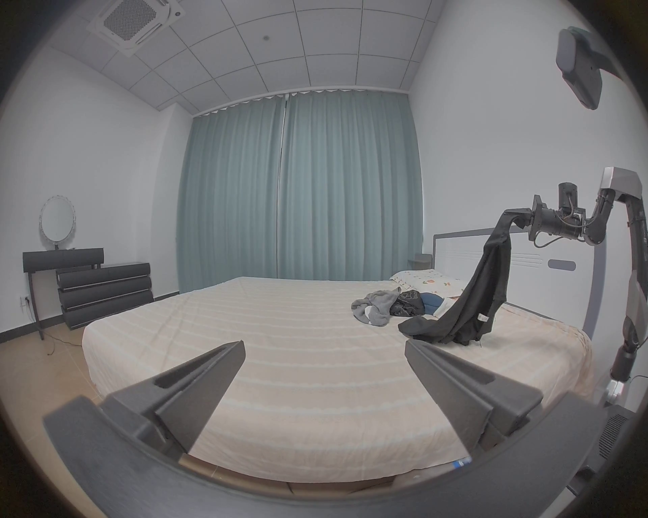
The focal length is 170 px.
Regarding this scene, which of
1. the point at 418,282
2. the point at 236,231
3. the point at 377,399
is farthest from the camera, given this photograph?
the point at 236,231

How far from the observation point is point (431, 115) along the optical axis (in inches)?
52.73

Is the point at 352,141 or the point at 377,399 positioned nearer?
the point at 377,399

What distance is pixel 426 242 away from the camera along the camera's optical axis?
1.775 metres

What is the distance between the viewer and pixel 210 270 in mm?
2099

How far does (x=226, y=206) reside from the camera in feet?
6.636

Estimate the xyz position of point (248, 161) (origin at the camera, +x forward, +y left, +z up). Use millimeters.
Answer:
(1960, 946, 1246)

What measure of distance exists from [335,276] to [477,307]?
160.4cm

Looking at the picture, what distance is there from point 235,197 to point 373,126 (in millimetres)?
1945

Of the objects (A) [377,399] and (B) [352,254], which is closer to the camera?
(A) [377,399]

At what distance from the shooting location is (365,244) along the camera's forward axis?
192.1 cm

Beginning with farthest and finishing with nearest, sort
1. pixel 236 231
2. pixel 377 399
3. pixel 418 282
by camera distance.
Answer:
pixel 236 231, pixel 418 282, pixel 377 399

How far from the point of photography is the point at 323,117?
6.065 ft

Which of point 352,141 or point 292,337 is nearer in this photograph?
point 292,337

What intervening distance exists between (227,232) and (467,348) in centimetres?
241.1

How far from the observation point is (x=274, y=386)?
0.337m

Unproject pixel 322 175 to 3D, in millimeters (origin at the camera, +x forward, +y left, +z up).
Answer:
(1904, 2, 956)

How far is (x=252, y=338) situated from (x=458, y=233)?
1538 millimetres

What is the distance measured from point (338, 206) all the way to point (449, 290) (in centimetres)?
138.9

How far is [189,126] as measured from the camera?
6.362 ft

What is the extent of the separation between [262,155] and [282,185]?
516mm

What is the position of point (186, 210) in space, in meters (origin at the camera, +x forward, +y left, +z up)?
(2.086, 1.965, 0.690)

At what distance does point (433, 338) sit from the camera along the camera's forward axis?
46.8 cm
